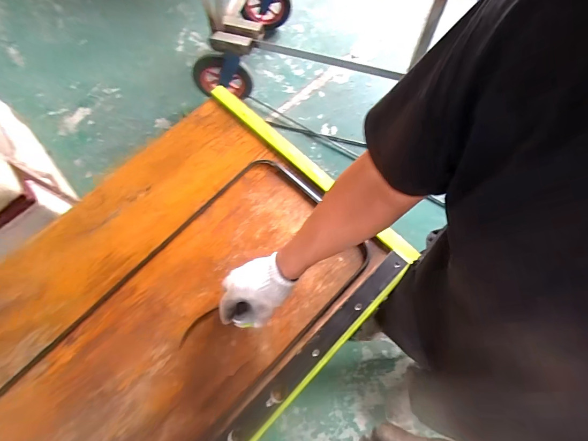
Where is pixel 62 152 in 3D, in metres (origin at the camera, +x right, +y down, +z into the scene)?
(-1.179, -0.348, 1.643)

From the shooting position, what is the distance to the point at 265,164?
75.8 cm

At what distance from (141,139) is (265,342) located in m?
1.480

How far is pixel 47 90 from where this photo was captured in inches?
69.41

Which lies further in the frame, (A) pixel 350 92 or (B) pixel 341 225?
(A) pixel 350 92

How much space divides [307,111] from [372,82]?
417mm

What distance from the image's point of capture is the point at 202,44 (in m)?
1.942

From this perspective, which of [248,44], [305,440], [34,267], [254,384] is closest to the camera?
[254,384]

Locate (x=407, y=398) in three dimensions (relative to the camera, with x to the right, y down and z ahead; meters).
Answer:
(0.429, 0.674, 1.222)

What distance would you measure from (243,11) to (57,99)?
1135mm

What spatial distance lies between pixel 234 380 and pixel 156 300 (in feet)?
0.739

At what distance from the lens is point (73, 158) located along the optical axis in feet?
5.355

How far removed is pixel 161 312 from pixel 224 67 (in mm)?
1316

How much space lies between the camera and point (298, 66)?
1875 millimetres

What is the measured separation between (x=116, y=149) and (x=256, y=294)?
1.510m

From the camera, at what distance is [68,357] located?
634 mm

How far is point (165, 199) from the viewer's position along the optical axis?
2.408 feet

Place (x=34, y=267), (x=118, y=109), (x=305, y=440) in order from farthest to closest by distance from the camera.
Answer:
(x=118, y=109)
(x=305, y=440)
(x=34, y=267)

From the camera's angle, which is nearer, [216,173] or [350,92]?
[216,173]

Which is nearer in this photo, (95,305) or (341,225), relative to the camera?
(341,225)

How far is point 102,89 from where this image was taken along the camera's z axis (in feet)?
6.001

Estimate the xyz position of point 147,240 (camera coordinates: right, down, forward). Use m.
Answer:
(-0.323, 0.044, 0.710)

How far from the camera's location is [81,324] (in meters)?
0.656
